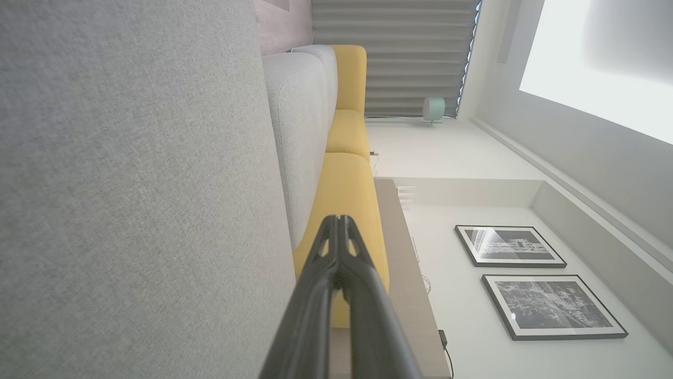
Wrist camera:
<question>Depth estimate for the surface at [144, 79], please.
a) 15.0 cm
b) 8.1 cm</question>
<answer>a) 15.0 cm</answer>
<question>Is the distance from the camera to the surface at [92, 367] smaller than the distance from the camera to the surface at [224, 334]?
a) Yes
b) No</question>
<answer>a) Yes</answer>
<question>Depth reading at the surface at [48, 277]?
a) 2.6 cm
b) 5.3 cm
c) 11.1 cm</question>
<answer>c) 11.1 cm</answer>
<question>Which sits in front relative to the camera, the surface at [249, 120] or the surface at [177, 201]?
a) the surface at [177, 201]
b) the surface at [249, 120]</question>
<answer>a) the surface at [177, 201]</answer>
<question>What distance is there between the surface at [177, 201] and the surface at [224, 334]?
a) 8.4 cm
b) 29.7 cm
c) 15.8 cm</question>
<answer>c) 15.8 cm</answer>
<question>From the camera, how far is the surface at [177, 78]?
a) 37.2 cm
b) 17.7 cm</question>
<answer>b) 17.7 cm</answer>
